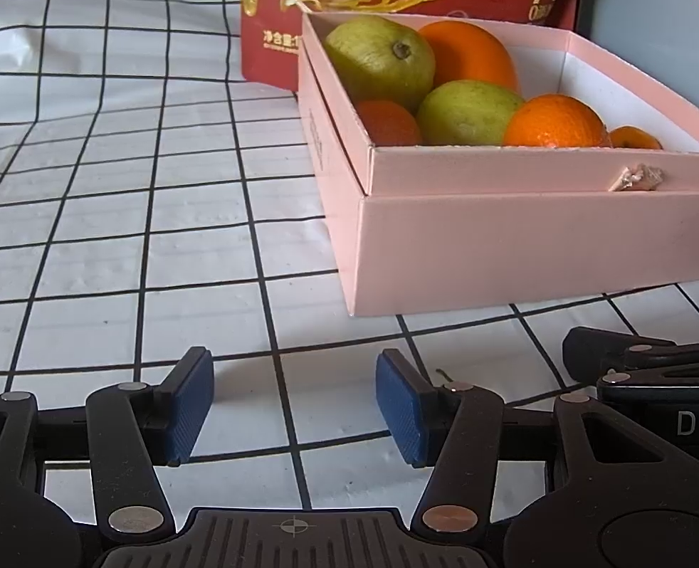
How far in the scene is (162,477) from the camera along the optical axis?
140 mm

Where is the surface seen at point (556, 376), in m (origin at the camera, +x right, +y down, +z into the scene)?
(0.075, 0.034, 0.180)

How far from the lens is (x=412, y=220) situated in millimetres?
169

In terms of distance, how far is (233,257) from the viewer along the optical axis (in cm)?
21.9

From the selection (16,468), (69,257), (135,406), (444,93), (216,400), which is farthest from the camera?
(444,93)

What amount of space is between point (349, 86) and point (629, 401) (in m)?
0.190

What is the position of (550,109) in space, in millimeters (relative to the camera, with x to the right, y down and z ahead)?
(78, -64, 184)

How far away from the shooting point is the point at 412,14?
1.001 ft

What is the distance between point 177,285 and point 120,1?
27.4 centimetres

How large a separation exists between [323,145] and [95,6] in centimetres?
24.0

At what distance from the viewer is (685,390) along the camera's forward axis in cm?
10.3

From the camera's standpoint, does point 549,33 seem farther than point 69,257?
Yes

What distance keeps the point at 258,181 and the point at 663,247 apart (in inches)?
7.79

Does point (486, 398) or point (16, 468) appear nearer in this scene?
point (16, 468)

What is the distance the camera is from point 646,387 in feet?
0.357

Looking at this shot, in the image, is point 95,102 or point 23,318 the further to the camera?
point 95,102

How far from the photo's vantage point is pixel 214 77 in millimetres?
373

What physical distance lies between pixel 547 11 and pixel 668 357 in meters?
0.300

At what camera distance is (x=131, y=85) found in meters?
0.343

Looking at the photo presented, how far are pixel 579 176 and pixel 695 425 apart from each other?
97 mm

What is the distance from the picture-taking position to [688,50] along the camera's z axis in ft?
0.914

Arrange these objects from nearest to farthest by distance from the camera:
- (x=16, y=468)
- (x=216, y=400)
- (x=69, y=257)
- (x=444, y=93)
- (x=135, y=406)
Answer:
(x=16, y=468), (x=135, y=406), (x=216, y=400), (x=69, y=257), (x=444, y=93)

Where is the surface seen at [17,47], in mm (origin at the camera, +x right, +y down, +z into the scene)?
(-232, -164, 294)
